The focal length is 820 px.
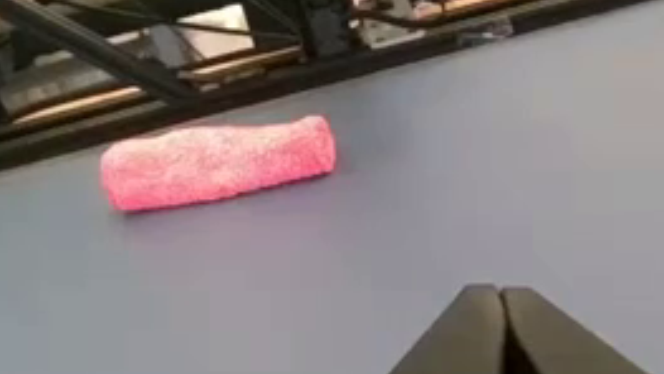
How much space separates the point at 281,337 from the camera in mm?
412

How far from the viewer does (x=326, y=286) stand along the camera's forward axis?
1.449ft

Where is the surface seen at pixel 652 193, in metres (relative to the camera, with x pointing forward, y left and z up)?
(0.433, -0.177, -0.004)

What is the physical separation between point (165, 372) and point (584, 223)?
8.99 inches

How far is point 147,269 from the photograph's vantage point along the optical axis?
52.2 cm

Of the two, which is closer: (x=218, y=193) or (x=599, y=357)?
(x=599, y=357)

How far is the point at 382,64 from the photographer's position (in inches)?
29.68

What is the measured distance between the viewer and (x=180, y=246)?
21.23 inches

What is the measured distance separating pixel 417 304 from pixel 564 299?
7.2 cm

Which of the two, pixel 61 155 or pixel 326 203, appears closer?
pixel 326 203

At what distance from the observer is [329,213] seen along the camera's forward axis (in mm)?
520

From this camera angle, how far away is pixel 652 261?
37.8 centimetres

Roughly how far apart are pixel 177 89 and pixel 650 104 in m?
0.43

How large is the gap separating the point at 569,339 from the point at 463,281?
12.97 inches

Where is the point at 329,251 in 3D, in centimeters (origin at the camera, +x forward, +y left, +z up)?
(47.6, 0.0, -3.7)

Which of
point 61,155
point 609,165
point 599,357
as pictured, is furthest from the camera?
point 61,155

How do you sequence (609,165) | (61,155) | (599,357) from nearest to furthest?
1. (599,357)
2. (609,165)
3. (61,155)

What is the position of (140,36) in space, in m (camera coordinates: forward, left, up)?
(0.943, 0.212, 0.169)

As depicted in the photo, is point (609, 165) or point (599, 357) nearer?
point (599, 357)

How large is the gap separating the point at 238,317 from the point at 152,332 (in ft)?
0.16

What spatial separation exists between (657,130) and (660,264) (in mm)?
153

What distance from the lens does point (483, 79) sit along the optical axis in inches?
26.19

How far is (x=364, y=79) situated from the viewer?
29.44 inches
